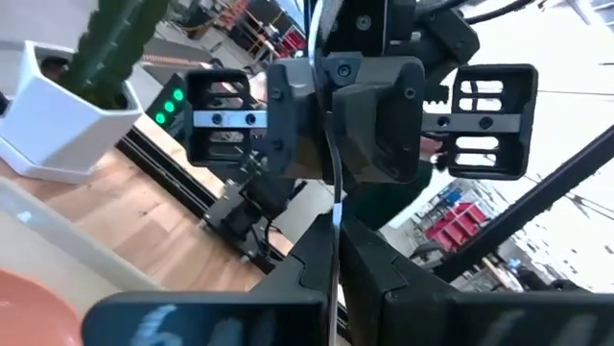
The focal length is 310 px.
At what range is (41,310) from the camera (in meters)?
0.286

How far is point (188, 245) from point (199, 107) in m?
0.409

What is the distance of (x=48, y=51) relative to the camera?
391 millimetres

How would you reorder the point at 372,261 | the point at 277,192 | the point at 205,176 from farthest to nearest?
the point at 205,176, the point at 277,192, the point at 372,261

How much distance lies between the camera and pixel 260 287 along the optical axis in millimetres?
60

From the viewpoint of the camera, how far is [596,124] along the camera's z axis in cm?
359.7

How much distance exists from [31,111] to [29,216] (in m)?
0.126

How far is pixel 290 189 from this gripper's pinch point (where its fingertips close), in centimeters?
46.8

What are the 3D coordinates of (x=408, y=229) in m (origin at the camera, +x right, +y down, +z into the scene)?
(1.572, 0.846, 4.936)

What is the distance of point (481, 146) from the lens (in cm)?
16.9

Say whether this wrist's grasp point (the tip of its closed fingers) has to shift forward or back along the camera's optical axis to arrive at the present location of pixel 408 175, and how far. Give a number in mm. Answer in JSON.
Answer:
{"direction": "forward", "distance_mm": 40}

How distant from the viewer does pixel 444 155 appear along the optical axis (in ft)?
0.565

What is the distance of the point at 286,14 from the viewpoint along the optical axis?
15.627ft

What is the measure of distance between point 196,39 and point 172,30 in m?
0.399

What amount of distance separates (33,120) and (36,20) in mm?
2950

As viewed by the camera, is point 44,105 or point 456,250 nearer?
point 44,105

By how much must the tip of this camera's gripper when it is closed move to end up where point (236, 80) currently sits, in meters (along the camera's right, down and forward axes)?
(-0.053, -0.075, 0.072)

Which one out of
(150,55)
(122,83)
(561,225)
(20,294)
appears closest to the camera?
(20,294)

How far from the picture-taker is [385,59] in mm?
148

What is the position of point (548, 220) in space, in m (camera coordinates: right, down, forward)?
(3.228, 0.603, 4.154)

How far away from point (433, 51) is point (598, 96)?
4814mm

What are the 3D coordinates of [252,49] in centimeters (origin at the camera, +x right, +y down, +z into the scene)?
(-89.8, -200.5, 492.4)

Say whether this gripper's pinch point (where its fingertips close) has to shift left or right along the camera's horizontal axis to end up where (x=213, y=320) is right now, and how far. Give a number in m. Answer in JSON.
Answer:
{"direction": "left", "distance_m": 0.021}

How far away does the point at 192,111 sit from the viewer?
0.180 m

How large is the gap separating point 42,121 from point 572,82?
499.8 centimetres

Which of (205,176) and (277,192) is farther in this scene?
(205,176)

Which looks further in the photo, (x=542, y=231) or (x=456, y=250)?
(x=542, y=231)
